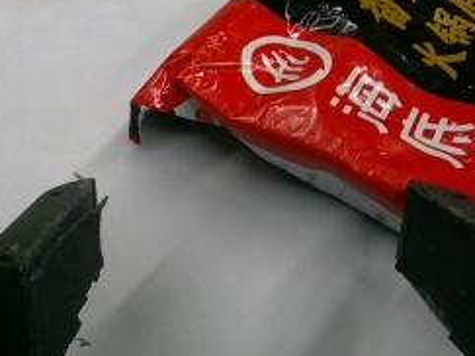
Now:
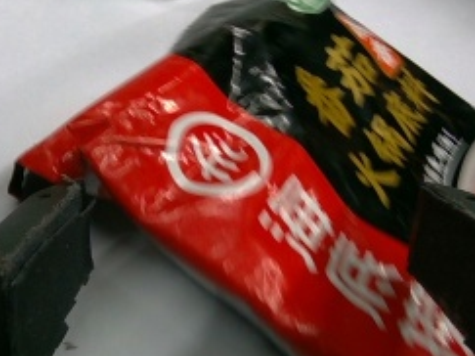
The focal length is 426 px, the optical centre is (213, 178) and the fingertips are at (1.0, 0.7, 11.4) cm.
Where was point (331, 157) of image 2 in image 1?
[392, 48]
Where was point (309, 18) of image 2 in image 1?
out of view
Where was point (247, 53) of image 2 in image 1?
out of view
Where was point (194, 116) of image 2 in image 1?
[260, 40]
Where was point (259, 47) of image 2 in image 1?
out of view
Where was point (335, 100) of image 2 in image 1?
[390, 3]
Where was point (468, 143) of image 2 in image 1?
out of view
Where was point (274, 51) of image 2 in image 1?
out of view
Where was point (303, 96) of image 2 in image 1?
[357, 5]
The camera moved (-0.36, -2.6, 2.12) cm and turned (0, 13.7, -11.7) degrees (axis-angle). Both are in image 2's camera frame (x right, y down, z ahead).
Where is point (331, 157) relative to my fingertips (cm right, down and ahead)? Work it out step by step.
In image 1: (392, 48)
Lens distortion: small
Corrected for the turn = (392, 48) rotated by (0, -13.7, 11.7) degrees = (302, 84)
Disparity in y = 84 - 157 = -73 px
Pixels from centre = 84 - 178 = -94 px
Depth = (focal length · move down - pixels from centre · move ahead) / disparity = (426 · (-2.6) - (-94) · 2.12) / (-73) = (-1107.6 - (-199.28)) / (-73) = -908.32 / (-73) = 12.4 cm
Right of the camera = (x - centre x) · depth / focal length = (331 - 213) · 12.4 / 426 = 3.4 cm
Down from the camera = (y - centre y) · depth / focal length = (157 - 178) · 12.4 / 426 = -0.6 cm
Offset = (right, down, depth) - fingertips = (3.4, -0.6, 12.4) - (1.0, 0.7, 11.4) = (2.4, -1.3, 1.0) cm
Between the fingers? no
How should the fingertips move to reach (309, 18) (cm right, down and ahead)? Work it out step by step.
In image 1: out of view, so can't triangulate
Depth by eye ≈ 15.3 cm
Right of the camera = (x - centre x) · depth / focal length = (309 - 213) · 15.3 / 426 = 3.4 cm
Down from the camera = (y - centre y) · depth / focal length = (18 - 178) · 15.3 / 426 = -5.7 cm
Offset = (right, down, depth) - fingertips = (3.4, -5.7, 15.3) - (1.0, 0.7, 11.4) = (2.4, -6.4, 3.9) cm
Between the fingers? no
